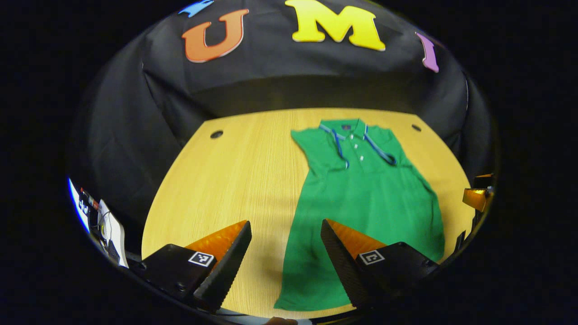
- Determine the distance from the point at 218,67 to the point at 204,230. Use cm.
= 56.8
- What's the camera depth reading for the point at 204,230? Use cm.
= 22.5
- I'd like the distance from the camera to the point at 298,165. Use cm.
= 34.0
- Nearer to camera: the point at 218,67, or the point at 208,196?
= point at 208,196
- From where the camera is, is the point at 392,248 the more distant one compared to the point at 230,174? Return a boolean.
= false
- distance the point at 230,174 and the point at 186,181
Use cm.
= 14.1
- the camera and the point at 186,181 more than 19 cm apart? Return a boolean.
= true
